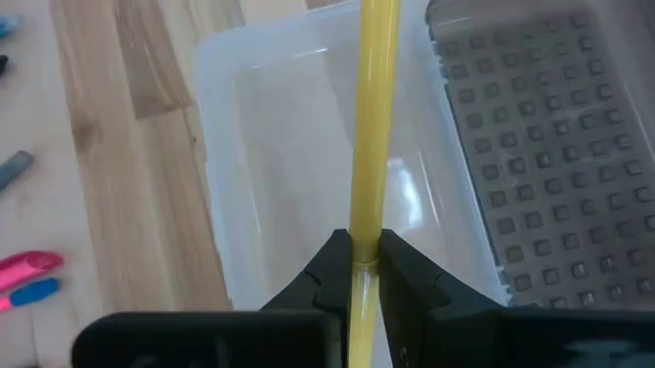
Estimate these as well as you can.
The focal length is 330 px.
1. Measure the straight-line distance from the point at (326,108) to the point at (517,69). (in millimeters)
126 mm.
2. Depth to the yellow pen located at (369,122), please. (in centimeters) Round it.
9 cm.
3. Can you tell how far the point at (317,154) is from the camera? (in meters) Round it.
0.21 m.
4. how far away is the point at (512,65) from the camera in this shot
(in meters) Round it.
0.21 m.
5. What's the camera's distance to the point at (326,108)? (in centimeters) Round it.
22 cm.
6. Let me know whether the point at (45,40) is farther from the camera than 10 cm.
Yes.
